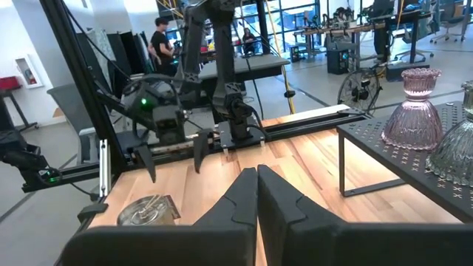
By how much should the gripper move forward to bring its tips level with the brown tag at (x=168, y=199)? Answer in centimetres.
23.0
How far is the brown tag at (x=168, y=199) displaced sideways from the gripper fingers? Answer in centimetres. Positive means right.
-11.9
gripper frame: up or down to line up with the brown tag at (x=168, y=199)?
down
